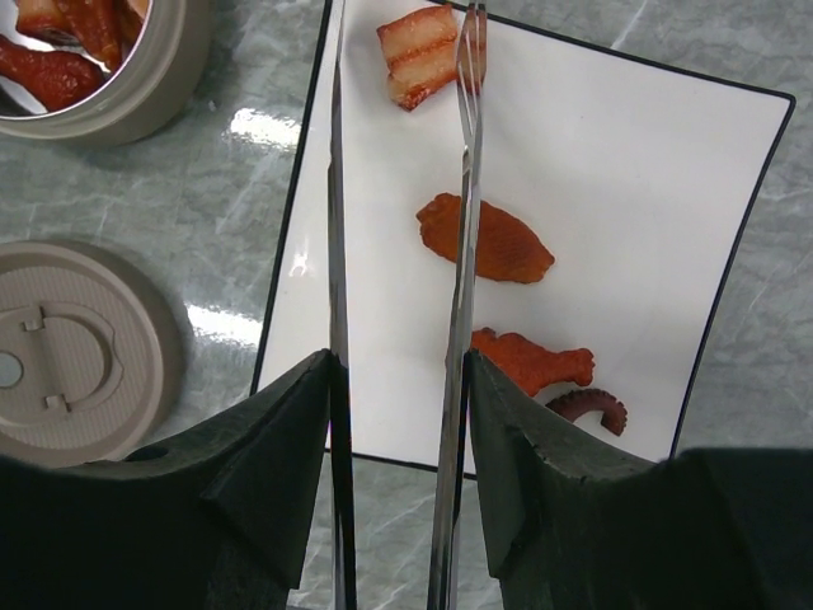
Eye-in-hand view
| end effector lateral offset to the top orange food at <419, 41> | right: 0.6 cm |
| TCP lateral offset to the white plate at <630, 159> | right: 10.6 cm |
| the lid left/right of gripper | left |
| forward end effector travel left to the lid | 4.9 cm |
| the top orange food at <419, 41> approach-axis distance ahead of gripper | 14.4 cm |
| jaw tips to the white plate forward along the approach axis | 12.3 cm |
